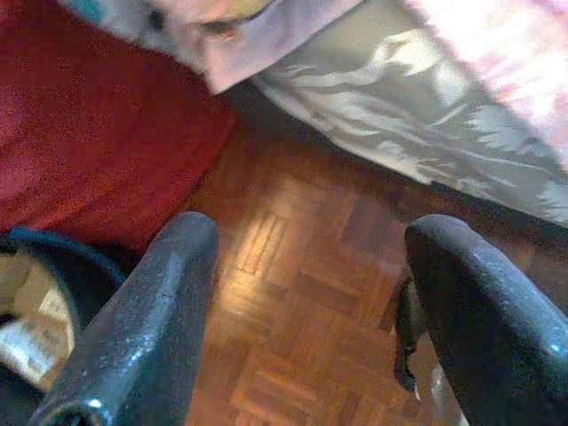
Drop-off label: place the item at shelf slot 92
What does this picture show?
It shows a wooden parquet floor seen between two dark gripper fingers, with a floral-patterned bed or mattress, a red cloth surface and a dark bin around it.

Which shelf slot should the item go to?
Slot 92

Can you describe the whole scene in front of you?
My two dark gripper fingers reach in from the lower left and lower right over a brown wooden parquet floor. Along the top is what looks like a mattress with a pale floral pattern and pink fabric on it, and a red cloth surface is at the upper left. A dark round container with some papers or packaging inside is at the lower left.

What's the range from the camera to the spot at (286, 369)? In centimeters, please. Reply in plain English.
The spot at (286, 369) sits 66.9 centimeters from the camera.

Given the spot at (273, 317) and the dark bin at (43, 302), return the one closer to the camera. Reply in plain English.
For the spot at (273, 317) versus the dark bin at (43, 302), closer to the camera is the dark bin at (43, 302).

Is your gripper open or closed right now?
The gripper is open.

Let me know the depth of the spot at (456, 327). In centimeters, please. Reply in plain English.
Measured from the camera, the spot at (456, 327) is 7.5 centimeters away.

